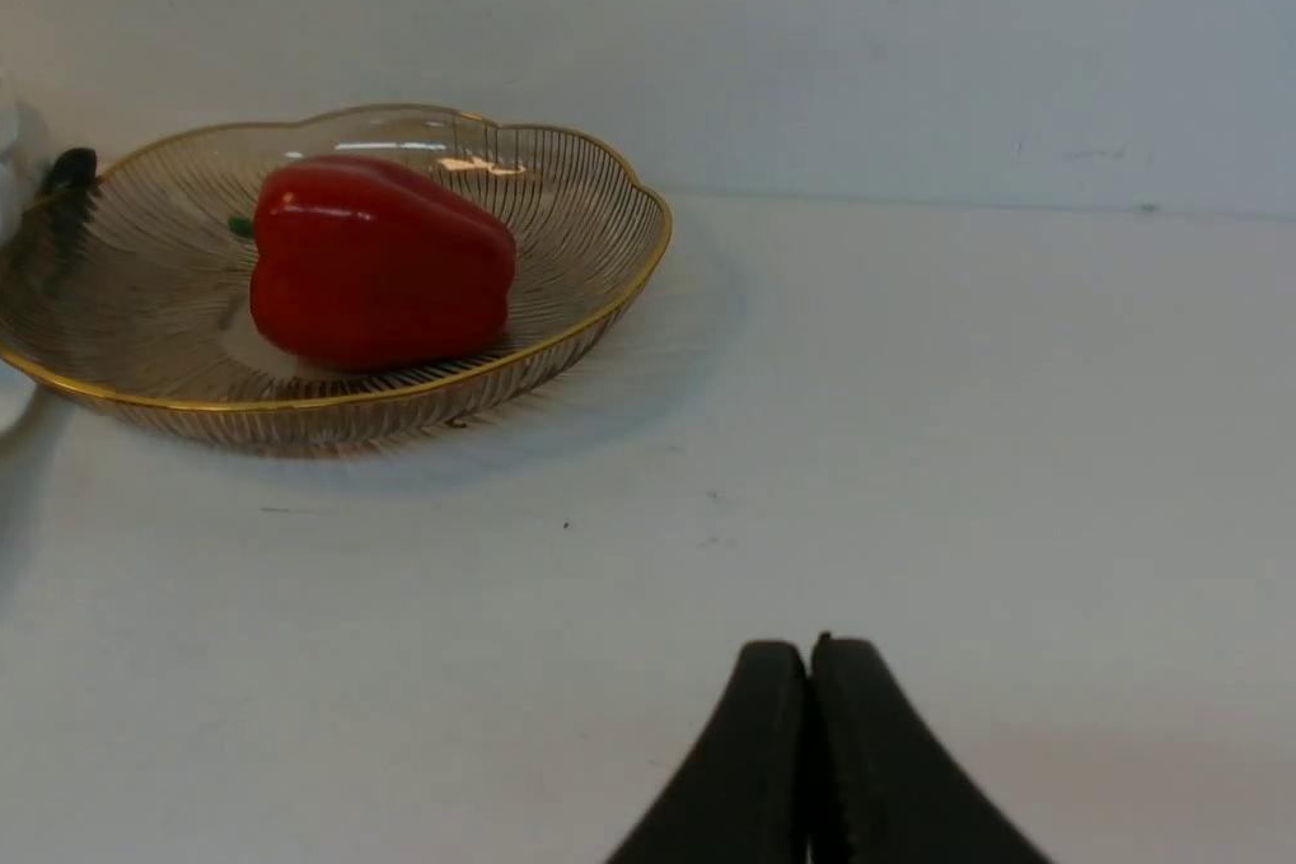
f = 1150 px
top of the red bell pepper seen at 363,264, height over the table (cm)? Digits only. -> 7.5
